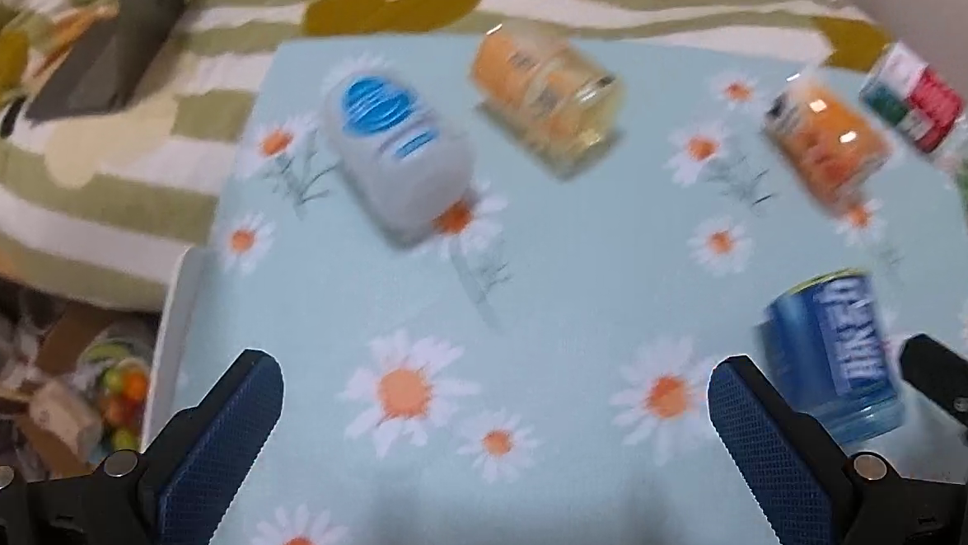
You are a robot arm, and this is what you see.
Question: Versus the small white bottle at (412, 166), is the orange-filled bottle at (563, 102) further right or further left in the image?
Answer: right

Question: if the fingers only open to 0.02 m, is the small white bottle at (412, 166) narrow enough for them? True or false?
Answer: false

